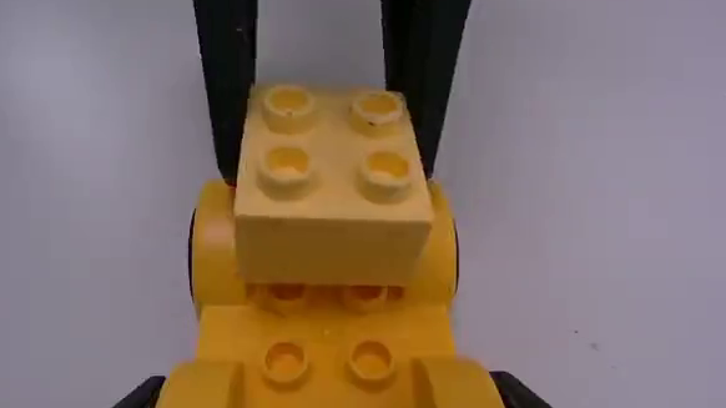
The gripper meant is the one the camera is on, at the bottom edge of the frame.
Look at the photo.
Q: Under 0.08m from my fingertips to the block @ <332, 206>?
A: yep
